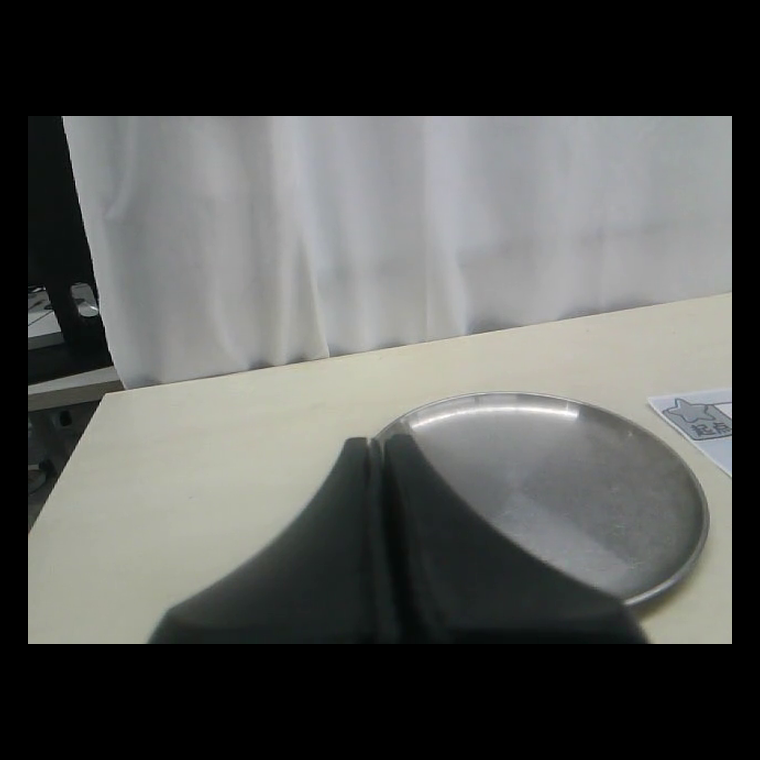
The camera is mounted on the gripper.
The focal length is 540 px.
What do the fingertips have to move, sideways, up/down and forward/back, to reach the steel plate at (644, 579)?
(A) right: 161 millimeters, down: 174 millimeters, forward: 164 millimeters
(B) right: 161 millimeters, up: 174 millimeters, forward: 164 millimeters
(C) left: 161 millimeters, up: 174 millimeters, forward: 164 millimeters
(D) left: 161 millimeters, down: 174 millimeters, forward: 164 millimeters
A
